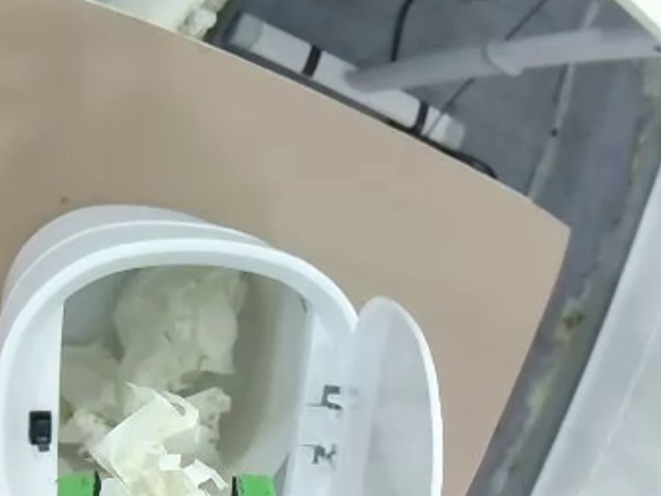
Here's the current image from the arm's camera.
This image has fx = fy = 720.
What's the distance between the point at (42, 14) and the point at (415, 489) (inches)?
10.8 inches
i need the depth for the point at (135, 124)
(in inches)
13.3 inches
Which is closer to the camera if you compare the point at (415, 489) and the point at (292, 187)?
the point at (415, 489)
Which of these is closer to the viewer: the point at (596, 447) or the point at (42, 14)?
the point at (42, 14)
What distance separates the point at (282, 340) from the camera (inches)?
11.2 inches
